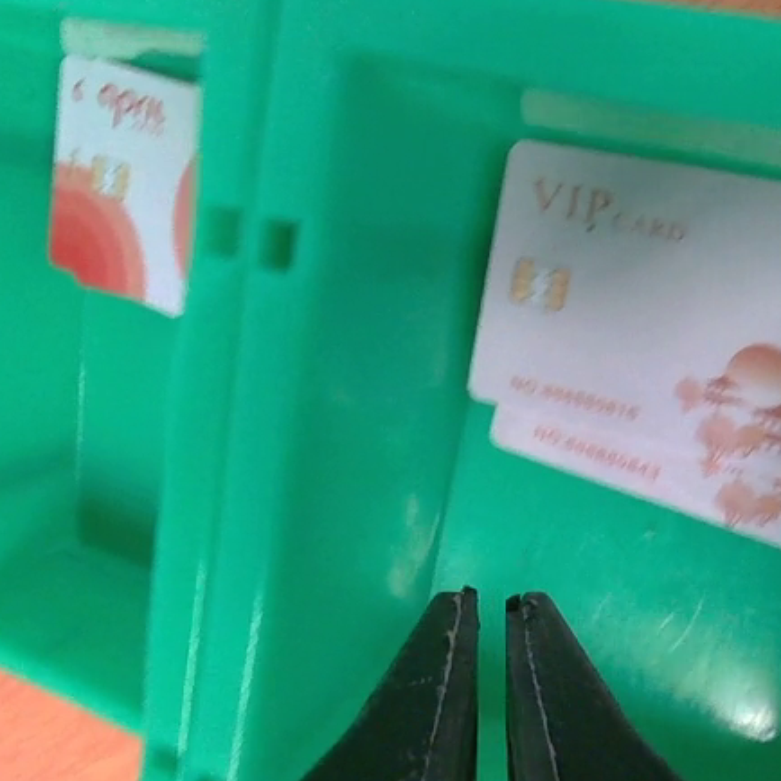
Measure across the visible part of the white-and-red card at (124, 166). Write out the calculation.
Actual size: about 5.5 cm
Endpoints: (116, 294), (131, 67)
Apparent size = sqrt((131 - 116)^2 + (294 - 67)^2) = 227 px
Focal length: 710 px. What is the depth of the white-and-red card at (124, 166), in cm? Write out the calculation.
Distance = focal length * actual size / apparent size = 710 * 5.5 / 227 = 17.2 cm
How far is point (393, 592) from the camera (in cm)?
15.4
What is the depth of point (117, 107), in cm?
16.8
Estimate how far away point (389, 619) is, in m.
0.156
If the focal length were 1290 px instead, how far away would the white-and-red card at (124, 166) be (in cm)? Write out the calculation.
Distance = focal length * actual size / apparent size = 1290 * 5.5 / 227 = 31.3 cm
